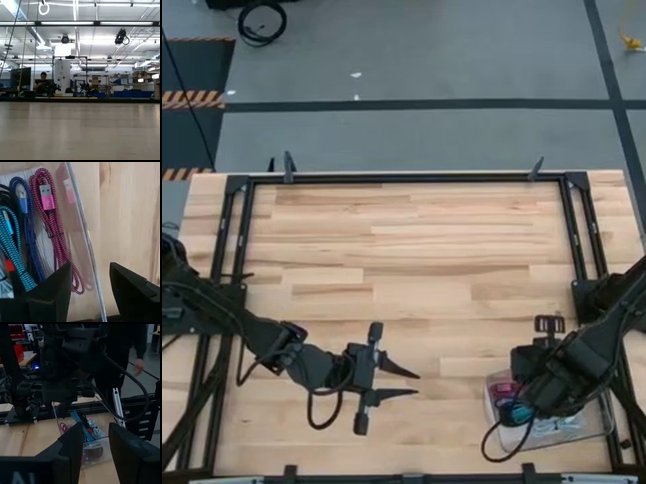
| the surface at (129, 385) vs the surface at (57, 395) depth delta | 275.1cm |
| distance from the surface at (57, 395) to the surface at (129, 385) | 299.3cm |
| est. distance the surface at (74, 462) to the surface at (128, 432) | 3.7cm |
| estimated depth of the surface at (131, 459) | 6.9cm |
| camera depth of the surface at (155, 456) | 5.9cm |
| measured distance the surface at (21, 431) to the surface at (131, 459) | 53.2cm |
